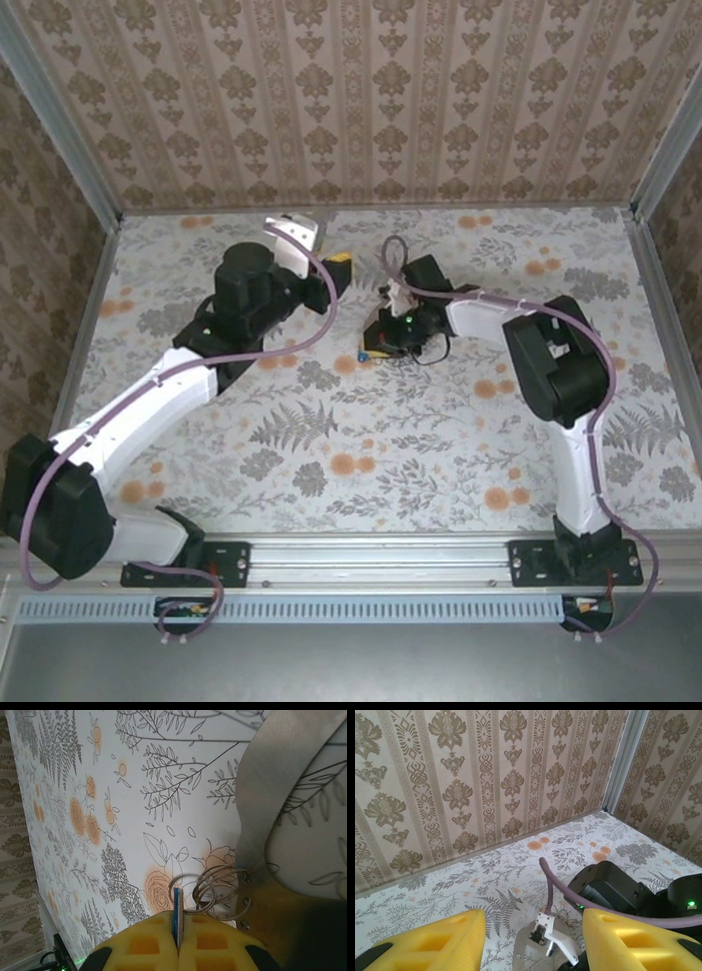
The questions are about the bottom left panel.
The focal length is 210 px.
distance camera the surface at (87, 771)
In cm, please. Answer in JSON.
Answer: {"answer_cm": 18.3}
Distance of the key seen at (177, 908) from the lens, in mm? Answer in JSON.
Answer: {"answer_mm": 82}
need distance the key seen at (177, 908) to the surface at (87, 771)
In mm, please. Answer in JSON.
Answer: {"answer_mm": 154}
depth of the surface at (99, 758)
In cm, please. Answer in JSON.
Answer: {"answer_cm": 16.0}
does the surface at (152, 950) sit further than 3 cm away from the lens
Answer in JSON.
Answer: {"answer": true}
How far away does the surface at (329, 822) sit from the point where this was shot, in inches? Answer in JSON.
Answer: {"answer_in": 2.4}
